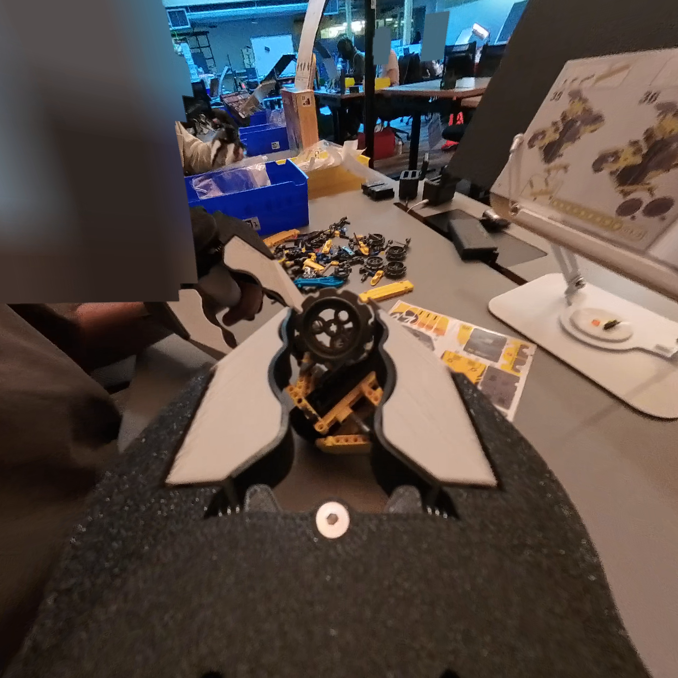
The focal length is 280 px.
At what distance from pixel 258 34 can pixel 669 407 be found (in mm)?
7025

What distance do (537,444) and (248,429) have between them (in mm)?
302

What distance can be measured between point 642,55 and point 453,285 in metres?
0.28

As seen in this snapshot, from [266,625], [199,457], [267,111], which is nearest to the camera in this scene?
[266,625]

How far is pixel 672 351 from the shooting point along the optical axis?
318 mm

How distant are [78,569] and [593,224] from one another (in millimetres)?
377

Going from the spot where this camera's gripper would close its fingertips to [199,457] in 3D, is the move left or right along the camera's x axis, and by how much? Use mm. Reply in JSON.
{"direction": "left", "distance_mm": 33}

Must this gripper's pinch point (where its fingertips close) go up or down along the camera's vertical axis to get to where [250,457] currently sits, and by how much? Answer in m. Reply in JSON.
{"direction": "down", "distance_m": 0.042}

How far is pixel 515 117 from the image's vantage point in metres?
0.34

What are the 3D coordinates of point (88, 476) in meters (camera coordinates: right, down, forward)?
(-0.231, 0.127, 0.263)

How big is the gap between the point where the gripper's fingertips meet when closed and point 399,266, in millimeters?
380

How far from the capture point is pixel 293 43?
491.5cm

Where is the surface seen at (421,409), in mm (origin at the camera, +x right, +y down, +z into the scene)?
(23, 20, 79)

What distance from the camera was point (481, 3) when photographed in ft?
15.24

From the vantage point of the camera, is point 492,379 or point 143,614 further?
point 492,379

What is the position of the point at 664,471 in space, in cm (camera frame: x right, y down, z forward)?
(28.2, 11.4, 24.6)

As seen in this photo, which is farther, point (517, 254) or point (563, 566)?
point (517, 254)

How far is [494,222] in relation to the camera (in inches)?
23.06

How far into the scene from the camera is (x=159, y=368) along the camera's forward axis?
0.39 meters

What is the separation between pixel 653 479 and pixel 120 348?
57.1 centimetres

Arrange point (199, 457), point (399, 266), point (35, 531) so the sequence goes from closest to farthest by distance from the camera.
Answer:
point (199, 457), point (35, 531), point (399, 266)

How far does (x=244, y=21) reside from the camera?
463.1 cm

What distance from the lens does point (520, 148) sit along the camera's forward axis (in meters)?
0.33

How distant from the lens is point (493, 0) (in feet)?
15.00

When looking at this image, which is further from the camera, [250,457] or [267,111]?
[267,111]

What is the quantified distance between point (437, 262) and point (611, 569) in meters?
0.44

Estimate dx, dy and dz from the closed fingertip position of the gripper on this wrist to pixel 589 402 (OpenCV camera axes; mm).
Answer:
(262, 81, 145)
